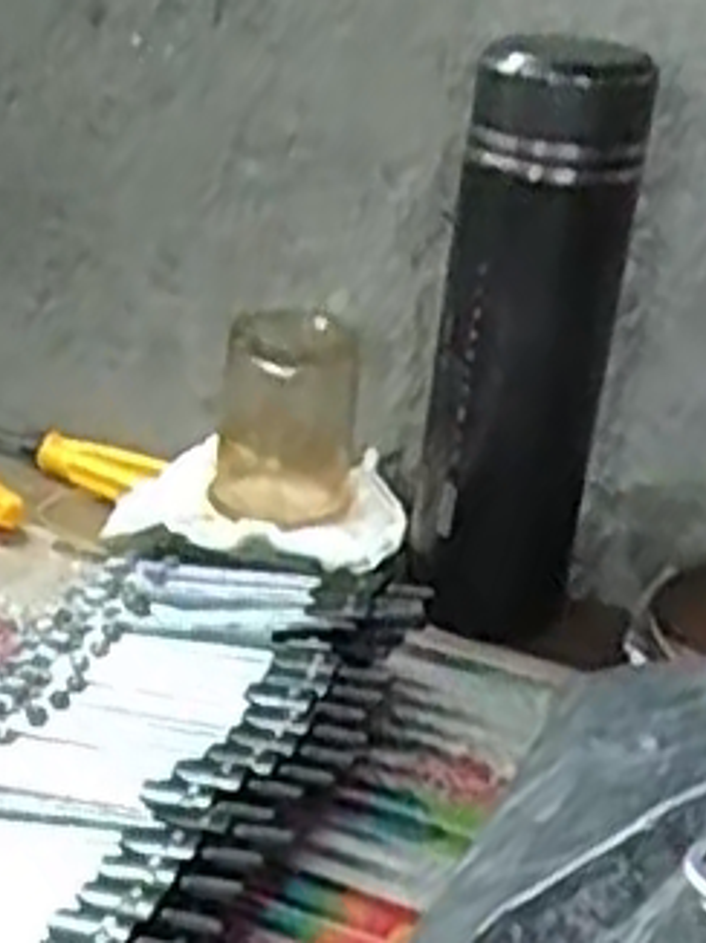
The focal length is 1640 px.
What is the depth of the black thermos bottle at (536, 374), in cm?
62.8
